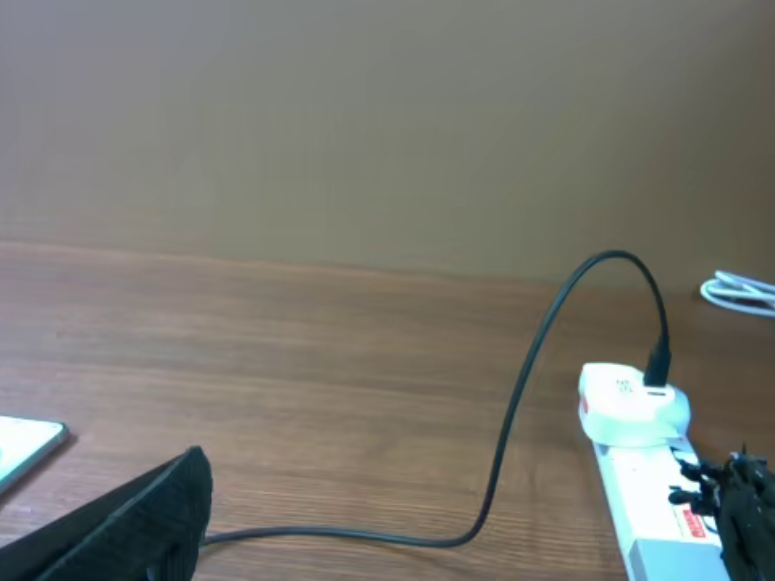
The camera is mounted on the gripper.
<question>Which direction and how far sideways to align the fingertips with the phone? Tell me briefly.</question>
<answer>Close to 11.3 inches to the left.</answer>
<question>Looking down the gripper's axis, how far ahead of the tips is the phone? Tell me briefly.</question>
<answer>Estimated 7.0 inches.</answer>
